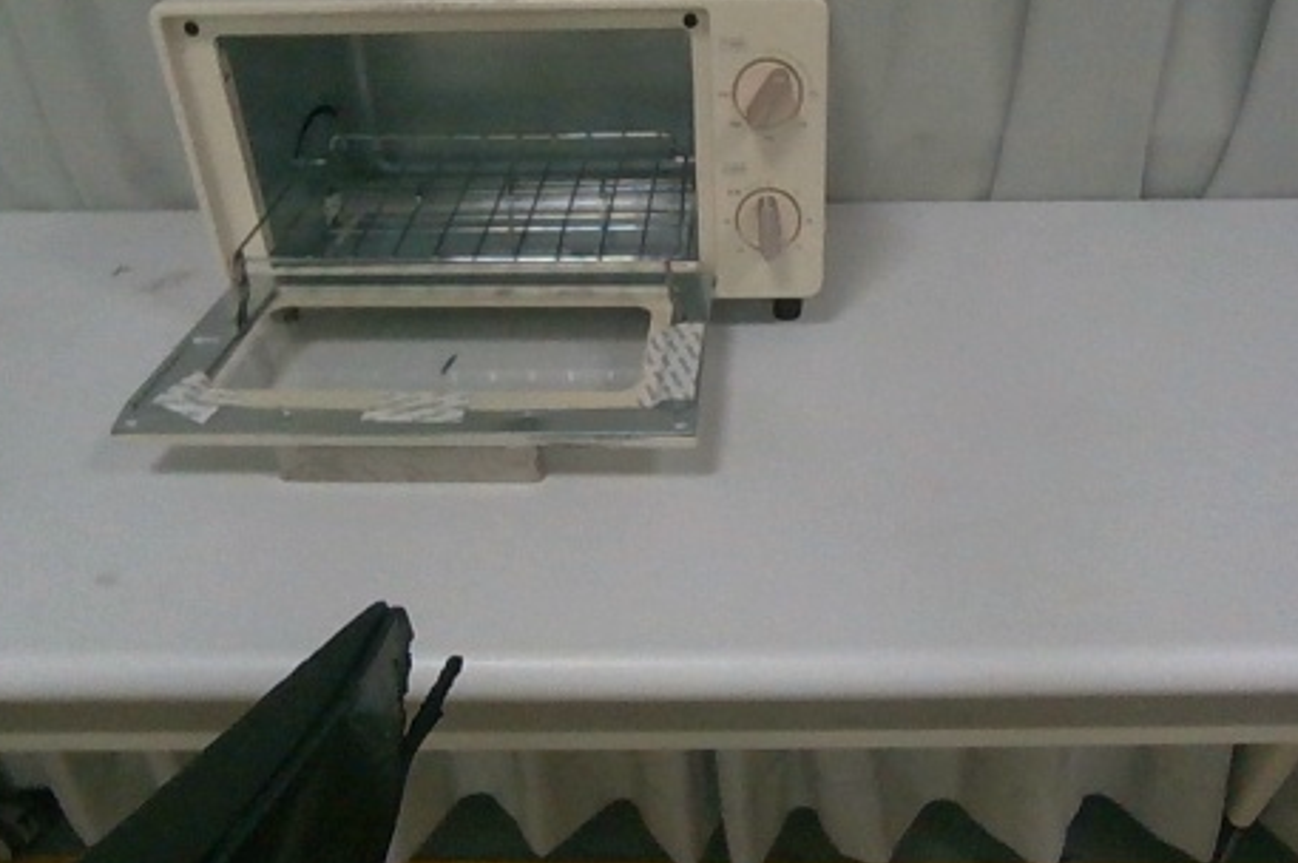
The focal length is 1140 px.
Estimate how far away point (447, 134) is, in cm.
78.8
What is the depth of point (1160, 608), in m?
0.475
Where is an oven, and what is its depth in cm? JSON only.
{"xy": [492, 160], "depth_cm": 79.4}
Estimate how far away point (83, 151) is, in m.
0.803
